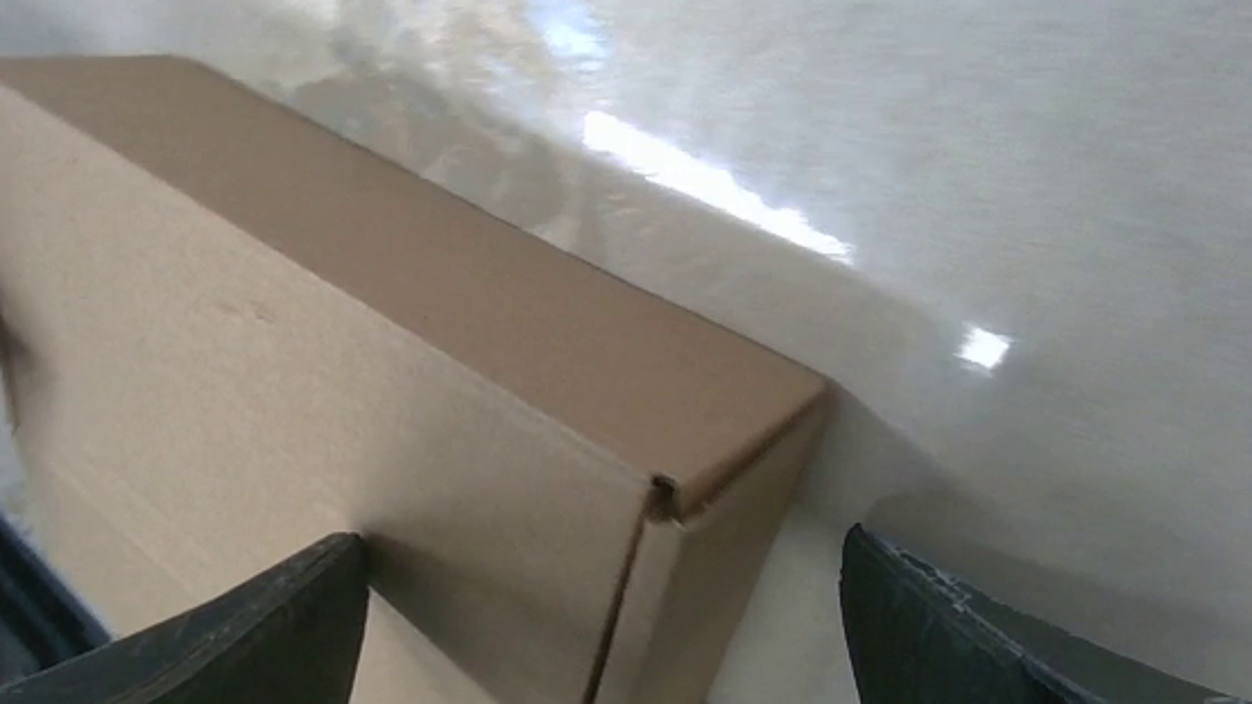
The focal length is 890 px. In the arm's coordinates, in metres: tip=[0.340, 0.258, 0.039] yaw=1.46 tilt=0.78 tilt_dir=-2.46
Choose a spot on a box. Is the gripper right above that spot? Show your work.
Box: at (270, 345)
Spot straight below the gripper: (600, 544)
Gap right in the picture ≈ -0.049 m
Gap up in the picture ≈ 0.033 m
Picture right, in the arm's axes = (cos(yaw), sin(yaw)) = (cos(1.46), sin(1.46)) = (0.111, 0.994)
Picture up, in the arm's axes = (-sin(yaw), cos(yaw)) = (-0.994, 0.111)
Move = gap right * picture right + gap up * picture up = -0.049 * (0.111, 0.994) + 0.033 * (-0.994, 0.111) = (-0.038, -0.045) m
Goal = tip + move = (0.340, 0.258) + (-0.038, -0.045) = (0.302, 0.213) m
Distance to move = sqrt((-0.038)^2 + (-0.045)^2) = 0.059 m
Lined up (within 0.02 m)? 0.059 >= 0.02, so no
